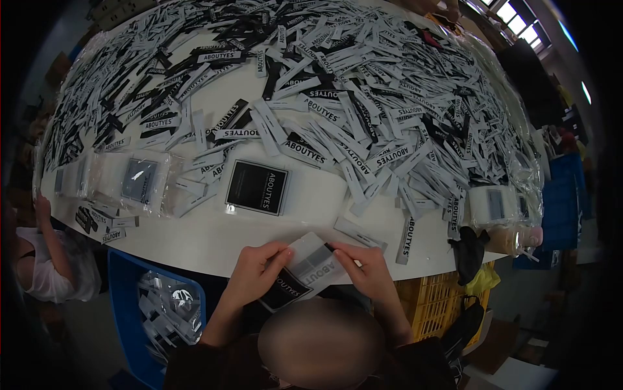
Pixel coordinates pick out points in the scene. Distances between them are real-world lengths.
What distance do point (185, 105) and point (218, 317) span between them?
1.493 feet

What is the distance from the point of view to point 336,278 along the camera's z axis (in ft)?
0.975

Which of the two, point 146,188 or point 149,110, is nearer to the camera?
point 146,188

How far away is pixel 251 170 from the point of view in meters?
0.360

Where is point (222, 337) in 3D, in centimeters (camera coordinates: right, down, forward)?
(-14.1, 23.5, 24.0)

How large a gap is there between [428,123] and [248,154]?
44.6cm

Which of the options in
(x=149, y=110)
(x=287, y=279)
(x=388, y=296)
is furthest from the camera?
(x=149, y=110)

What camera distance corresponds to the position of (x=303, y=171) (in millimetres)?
375

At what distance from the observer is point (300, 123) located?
402 mm

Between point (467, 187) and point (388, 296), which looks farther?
point (467, 187)

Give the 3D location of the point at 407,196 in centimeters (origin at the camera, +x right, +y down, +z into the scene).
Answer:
(21.1, 0.4, 38.6)

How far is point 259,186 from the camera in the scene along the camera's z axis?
36.0 cm

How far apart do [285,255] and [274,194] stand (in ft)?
0.433

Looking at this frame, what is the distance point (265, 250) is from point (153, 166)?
290 millimetres

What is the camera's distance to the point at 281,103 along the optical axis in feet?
1.317

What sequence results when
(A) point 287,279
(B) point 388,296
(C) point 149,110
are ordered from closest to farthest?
(B) point 388,296
(A) point 287,279
(C) point 149,110

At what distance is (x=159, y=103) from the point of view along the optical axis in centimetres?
36.6

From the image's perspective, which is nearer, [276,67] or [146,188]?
[146,188]

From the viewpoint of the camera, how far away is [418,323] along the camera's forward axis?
430 millimetres

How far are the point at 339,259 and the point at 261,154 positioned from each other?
23.2 cm

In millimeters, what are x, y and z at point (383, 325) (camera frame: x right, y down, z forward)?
(129, 225, 270)

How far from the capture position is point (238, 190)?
350 millimetres

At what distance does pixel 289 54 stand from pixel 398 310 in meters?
0.591
